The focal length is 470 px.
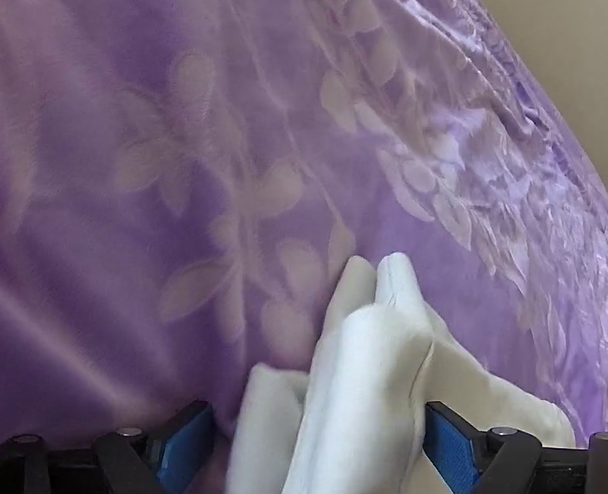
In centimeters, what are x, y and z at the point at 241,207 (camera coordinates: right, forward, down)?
(-1.9, 14.7, -1.3)

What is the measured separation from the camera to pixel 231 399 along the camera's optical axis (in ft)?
0.415

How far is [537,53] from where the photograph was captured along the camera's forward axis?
57.86 inches

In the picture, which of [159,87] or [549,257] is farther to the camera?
[549,257]

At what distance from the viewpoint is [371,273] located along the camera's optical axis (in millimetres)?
188

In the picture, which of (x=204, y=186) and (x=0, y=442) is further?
(x=204, y=186)

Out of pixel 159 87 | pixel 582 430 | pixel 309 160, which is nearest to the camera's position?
pixel 159 87

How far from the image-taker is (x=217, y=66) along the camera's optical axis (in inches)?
5.84

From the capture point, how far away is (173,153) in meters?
0.127

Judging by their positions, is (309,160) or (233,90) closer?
(233,90)

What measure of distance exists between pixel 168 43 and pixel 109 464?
0.377 feet

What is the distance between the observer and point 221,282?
13.2 cm

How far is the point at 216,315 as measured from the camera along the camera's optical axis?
127 millimetres

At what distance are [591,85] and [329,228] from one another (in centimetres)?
178.0

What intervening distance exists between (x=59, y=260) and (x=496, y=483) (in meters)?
0.097

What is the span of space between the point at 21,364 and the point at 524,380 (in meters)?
0.300

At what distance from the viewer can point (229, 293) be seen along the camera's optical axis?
0.435 feet

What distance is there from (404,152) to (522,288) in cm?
14.5

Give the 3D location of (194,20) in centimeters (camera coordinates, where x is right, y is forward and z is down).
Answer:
(-3.6, 14.0, -7.5)

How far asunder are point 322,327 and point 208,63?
0.315ft

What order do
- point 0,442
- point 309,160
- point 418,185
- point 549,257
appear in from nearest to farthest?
point 0,442
point 309,160
point 418,185
point 549,257

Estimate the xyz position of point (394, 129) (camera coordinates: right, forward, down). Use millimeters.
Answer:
(51, 266, -69)

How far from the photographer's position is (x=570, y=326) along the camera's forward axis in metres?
0.404
